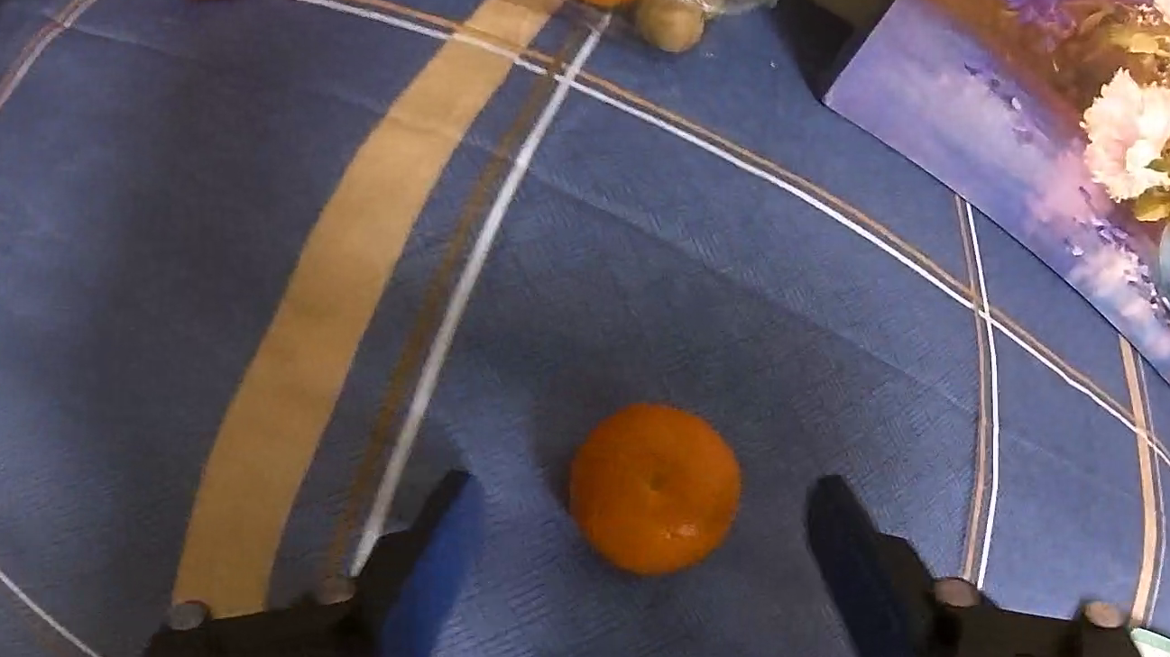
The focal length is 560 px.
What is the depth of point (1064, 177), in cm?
21.9
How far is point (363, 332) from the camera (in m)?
0.125
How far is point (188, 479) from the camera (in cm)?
9.6
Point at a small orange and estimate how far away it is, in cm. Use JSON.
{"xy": [655, 475], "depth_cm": 11.2}
